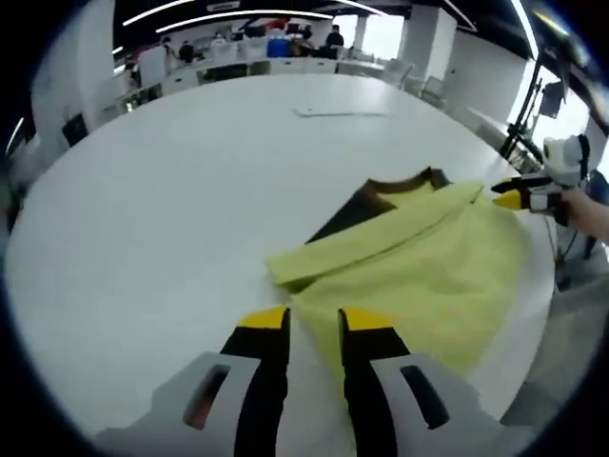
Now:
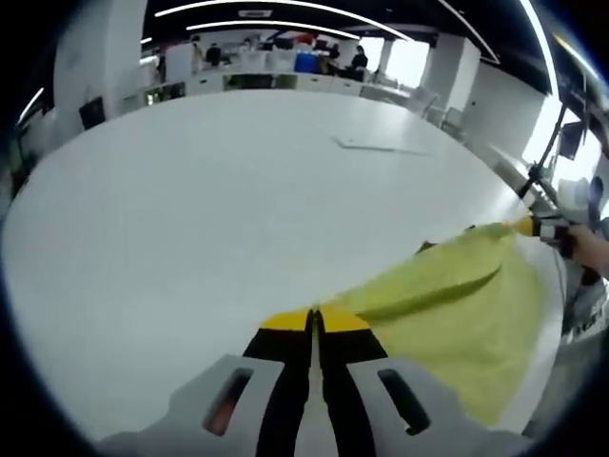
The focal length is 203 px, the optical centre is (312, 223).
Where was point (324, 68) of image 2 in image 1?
[297, 50]
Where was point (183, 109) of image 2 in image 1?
[160, 109]
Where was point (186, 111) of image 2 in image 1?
[164, 110]
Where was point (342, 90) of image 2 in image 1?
[316, 70]
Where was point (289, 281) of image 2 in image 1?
[249, 219]
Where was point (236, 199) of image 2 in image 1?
[209, 169]
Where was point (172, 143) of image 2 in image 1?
[155, 138]
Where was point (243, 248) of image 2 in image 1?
[214, 201]
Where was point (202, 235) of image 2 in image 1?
[183, 198]
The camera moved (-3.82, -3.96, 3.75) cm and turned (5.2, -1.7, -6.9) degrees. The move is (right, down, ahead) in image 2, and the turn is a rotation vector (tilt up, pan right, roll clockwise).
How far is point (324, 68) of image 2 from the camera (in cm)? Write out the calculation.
In image 1: (297, 50)
Lens distortion: too large to triangulate
Depth by eye ~ 180.3 cm
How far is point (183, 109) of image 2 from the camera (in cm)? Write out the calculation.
In image 1: (160, 109)
Lens distortion: too large to triangulate
Depth by eye ~ 46.6 cm
